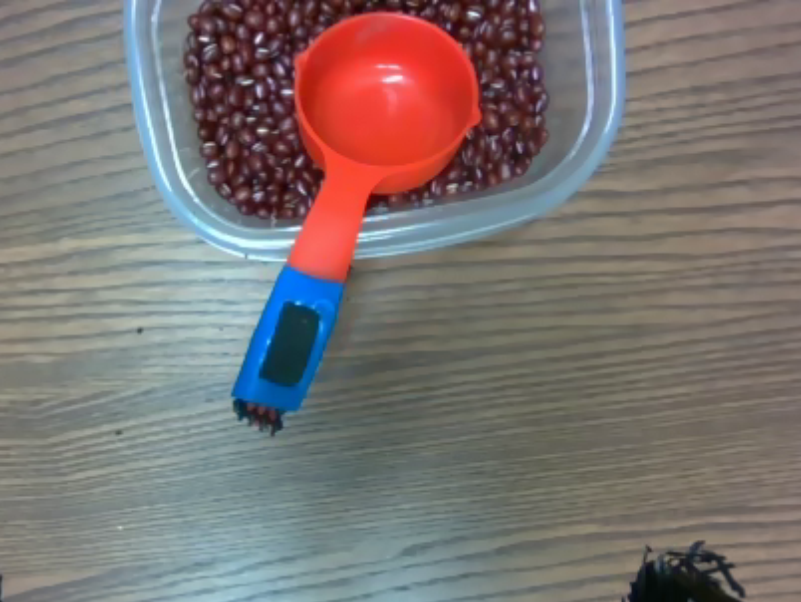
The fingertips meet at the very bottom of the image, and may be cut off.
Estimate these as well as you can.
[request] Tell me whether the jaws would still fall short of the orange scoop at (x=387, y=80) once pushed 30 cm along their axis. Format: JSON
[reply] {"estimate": false}
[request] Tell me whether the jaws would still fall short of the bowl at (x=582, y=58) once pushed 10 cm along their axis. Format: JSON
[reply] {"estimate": true}
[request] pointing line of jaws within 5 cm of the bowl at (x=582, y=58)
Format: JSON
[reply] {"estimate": false}
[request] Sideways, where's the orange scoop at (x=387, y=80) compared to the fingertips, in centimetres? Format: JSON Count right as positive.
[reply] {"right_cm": 2.5}
